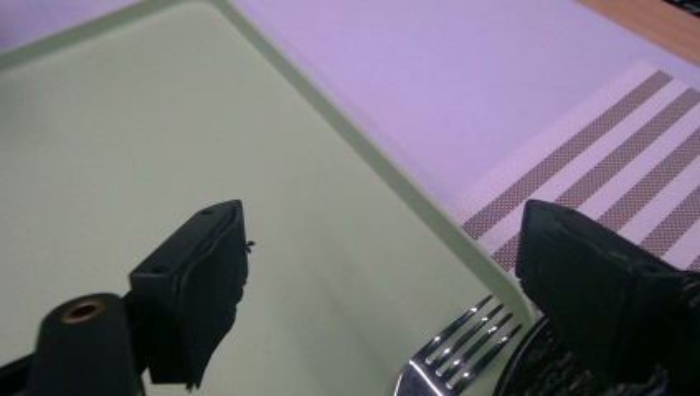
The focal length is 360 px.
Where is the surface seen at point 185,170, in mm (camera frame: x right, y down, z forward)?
(-103, -17, 226)

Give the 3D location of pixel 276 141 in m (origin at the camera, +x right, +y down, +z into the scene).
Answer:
(-0.048, -0.037, 0.237)

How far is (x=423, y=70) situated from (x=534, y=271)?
0.218 metres

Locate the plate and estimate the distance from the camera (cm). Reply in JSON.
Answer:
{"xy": [527, 367], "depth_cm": 14.7}

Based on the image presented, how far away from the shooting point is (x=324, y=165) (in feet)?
0.740

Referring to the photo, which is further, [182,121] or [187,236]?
[182,121]

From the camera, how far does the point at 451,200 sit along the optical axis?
0.703 ft

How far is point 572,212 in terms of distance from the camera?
8.5 cm

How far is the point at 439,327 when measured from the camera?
17.5cm

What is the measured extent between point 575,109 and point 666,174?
6.7 centimetres

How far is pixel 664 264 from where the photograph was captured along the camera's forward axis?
6.4 cm

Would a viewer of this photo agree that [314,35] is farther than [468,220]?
Yes

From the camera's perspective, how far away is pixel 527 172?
0.224 meters

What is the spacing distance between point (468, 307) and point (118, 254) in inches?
7.48

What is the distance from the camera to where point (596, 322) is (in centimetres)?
7.0

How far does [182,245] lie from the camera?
0.231 ft

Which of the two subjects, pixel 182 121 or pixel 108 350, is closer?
pixel 108 350

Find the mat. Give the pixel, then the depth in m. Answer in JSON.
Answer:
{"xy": [595, 141], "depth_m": 0.235}

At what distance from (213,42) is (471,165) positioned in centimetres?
22.5
